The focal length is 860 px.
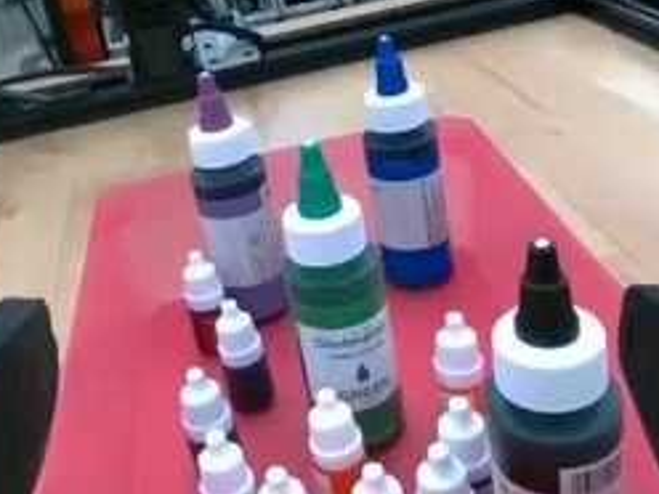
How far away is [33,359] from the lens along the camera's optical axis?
92 mm

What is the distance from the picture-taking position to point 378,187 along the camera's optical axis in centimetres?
40.0

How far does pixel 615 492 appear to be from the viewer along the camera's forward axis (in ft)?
0.725

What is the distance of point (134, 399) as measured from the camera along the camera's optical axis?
1.218 feet

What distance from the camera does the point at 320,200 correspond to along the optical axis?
0.947ft

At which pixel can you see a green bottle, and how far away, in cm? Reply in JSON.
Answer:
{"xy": [333, 322], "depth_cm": 29.8}

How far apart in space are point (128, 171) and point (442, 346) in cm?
35.9

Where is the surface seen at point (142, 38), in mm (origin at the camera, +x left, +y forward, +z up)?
(158, 697, 175)

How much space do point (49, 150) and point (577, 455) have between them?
1.820 ft

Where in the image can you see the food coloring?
[312,383]

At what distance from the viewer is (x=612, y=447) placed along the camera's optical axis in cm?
21.6

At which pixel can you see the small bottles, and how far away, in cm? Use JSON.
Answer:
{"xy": [237, 484], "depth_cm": 27.5}

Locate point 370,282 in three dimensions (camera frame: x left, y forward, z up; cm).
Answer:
(-1.3, 29.9, -1.2)

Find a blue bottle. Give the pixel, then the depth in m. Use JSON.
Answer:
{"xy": [405, 189], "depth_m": 0.394}

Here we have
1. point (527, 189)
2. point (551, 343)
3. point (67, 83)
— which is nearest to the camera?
point (551, 343)

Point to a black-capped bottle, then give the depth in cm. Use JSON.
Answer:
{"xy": [551, 394], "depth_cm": 21.0}

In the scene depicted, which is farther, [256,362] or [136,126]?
[136,126]

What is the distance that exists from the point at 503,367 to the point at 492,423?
0.061ft

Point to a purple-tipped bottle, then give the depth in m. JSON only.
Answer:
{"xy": [224, 195], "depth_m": 0.379}

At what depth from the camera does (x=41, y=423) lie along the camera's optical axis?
0.097 meters

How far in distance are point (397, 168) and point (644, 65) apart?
12.77 inches

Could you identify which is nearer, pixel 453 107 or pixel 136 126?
pixel 453 107

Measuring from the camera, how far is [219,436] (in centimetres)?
27.9
